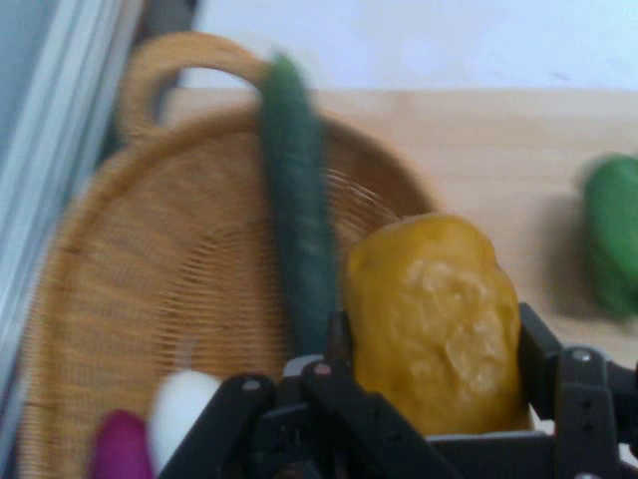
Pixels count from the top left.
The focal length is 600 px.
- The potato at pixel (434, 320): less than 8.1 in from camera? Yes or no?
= yes
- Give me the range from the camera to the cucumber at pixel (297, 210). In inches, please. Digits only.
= 14.3
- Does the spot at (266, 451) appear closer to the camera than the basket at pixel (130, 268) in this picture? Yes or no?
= yes
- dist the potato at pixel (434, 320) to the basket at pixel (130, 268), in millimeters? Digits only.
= 307
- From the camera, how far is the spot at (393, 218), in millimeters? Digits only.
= 391
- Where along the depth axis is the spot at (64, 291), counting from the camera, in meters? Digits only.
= 0.396
